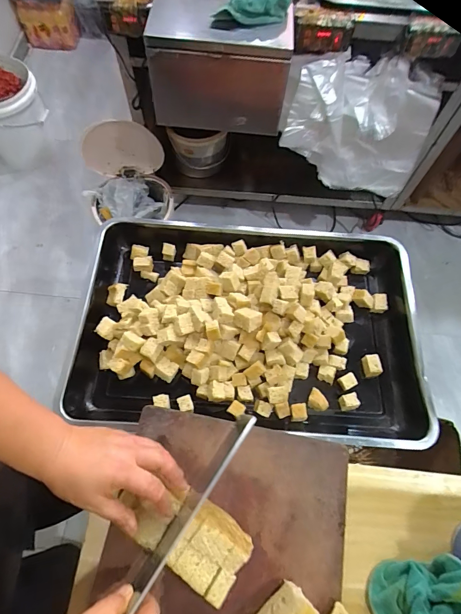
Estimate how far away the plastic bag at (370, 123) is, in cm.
101.9
